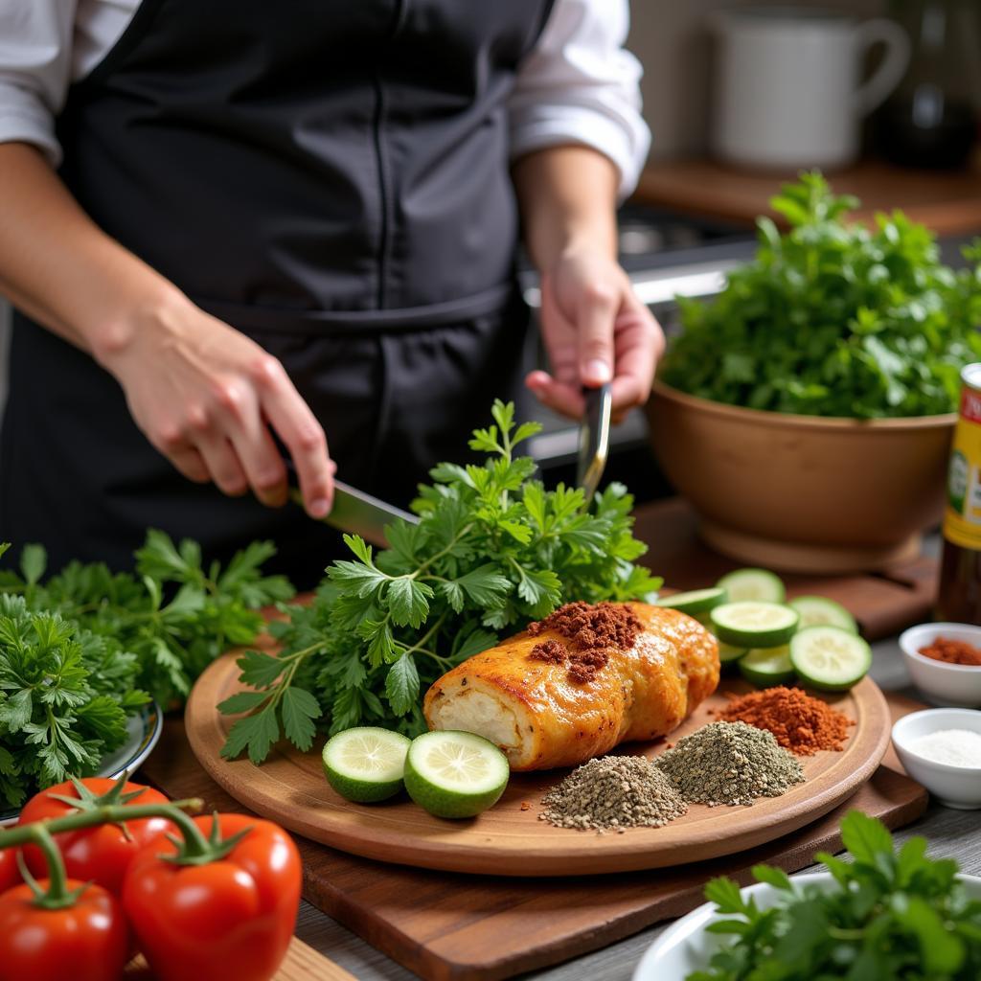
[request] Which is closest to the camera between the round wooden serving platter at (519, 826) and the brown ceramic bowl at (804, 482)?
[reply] Out of the round wooden serving platter at (519, 826) and the brown ceramic bowl at (804, 482), closest to the camera is the round wooden serving platter.
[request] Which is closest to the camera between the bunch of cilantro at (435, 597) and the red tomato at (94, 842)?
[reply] Out of the bunch of cilantro at (435, 597) and the red tomato at (94, 842), closest to the camera is the red tomato.
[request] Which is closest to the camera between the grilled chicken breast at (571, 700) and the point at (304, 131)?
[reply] Out of the grilled chicken breast at (571, 700) and the point at (304, 131), closest to the camera is the grilled chicken breast at (571, 700).
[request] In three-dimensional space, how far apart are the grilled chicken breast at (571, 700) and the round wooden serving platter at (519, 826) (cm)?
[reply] A straight line from the grilled chicken breast at (571, 700) to the round wooden serving platter at (519, 826) would be 7.2 centimeters long.
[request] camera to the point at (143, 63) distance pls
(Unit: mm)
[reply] The distance from the camera to the point at (143, 63) is 1240 millimeters.
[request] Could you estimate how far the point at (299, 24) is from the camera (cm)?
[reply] The point at (299, 24) sits 122.6 centimeters from the camera.
